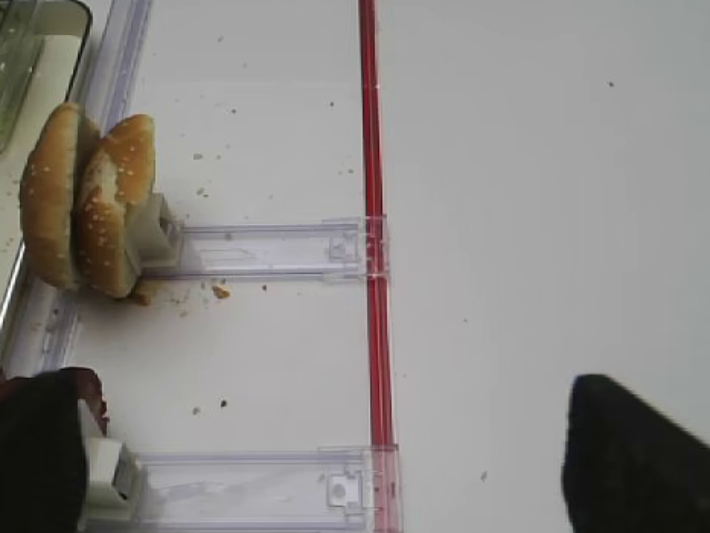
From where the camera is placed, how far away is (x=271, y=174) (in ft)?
1.45

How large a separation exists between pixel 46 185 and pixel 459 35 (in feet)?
1.00

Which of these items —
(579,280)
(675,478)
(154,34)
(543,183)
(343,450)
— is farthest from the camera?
(154,34)

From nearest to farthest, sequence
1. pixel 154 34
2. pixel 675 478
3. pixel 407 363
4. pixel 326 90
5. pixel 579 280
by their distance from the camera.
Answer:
pixel 675 478 → pixel 407 363 → pixel 579 280 → pixel 326 90 → pixel 154 34

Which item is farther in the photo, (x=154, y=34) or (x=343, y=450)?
(x=154, y=34)

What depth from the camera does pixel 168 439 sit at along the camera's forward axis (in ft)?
1.15

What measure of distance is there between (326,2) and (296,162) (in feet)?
0.51

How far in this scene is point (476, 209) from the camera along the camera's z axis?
0.42m

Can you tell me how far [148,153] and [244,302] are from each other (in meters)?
0.10

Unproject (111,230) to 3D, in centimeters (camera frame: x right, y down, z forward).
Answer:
(-10.9, -1.6, 33.1)

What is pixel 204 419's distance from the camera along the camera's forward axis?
1.169ft

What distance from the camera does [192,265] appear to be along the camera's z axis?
0.41 meters

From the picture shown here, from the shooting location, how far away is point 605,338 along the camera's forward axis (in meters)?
0.38

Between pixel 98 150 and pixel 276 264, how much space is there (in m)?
0.11

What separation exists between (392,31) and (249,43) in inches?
3.93

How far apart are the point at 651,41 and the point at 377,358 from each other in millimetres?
298

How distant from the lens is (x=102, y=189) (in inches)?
13.06

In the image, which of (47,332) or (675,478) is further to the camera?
(47,332)

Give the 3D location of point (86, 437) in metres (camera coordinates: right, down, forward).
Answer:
(-0.110, 0.070, 0.306)

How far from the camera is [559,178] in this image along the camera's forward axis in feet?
1.43

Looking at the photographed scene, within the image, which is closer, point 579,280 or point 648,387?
point 648,387

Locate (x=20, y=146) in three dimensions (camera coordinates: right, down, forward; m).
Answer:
(-0.208, -0.074, 0.453)

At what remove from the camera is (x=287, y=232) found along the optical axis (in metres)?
0.42
